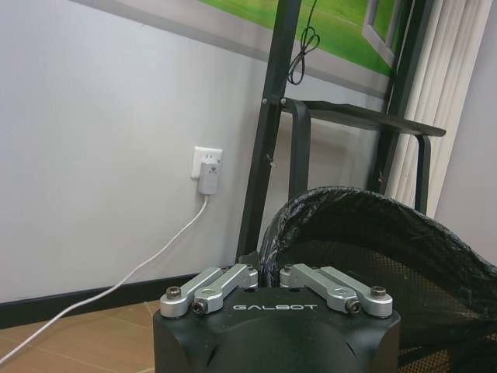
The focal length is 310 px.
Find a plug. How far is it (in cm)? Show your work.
Pixel: (210, 170)
Opposite edges: (206, 194), (211, 163)
Size in the image = √((211 - 206)² + (194 - 163)²) = 31 px
Actual size ≈ 8.5 cm
Depth = focal length × actual size / size in the image = 310 × 8.5 / 31 = 85.0 cm
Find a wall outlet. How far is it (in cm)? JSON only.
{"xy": [203, 155], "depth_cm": 81.3}
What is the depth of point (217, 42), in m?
0.760
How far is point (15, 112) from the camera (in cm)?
58.0
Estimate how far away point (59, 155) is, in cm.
63.8
